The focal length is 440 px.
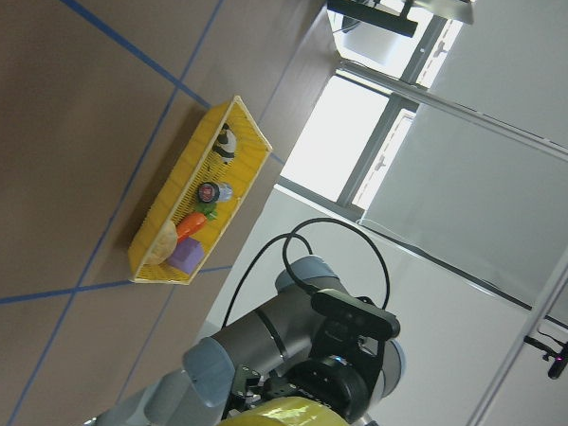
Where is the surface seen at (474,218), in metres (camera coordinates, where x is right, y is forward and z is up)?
(1.088, 2.523, -0.030)

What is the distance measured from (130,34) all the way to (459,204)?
2.313 meters

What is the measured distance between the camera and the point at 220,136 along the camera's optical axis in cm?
91.9

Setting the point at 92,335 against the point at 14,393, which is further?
the point at 92,335

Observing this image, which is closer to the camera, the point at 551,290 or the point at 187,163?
the point at 187,163

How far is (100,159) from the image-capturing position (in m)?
0.659

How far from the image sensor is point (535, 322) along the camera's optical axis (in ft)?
4.148

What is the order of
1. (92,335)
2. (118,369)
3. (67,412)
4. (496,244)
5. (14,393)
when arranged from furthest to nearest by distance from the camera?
(496,244), (118,369), (67,412), (92,335), (14,393)

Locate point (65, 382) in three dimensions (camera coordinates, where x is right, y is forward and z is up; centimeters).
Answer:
(-44.1, 87.8, -34.4)

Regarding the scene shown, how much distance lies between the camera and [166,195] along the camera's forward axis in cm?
82.3

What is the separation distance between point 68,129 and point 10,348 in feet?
1.207

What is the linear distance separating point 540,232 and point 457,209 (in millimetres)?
445

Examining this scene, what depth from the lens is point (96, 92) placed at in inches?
23.15

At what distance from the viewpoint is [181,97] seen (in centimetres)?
77.0

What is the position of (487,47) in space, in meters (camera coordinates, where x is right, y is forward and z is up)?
(1.188, 2.587, 0.965)

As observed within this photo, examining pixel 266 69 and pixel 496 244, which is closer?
pixel 266 69

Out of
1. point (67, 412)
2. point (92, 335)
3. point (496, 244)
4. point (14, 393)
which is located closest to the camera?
point (14, 393)

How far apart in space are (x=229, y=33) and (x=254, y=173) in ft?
1.169

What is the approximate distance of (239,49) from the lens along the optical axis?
0.865 metres

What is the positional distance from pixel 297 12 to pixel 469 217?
74.63 inches

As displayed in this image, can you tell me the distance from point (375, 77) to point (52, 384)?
4.011 feet

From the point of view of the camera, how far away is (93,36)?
1.775ft

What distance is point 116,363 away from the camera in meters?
1.046
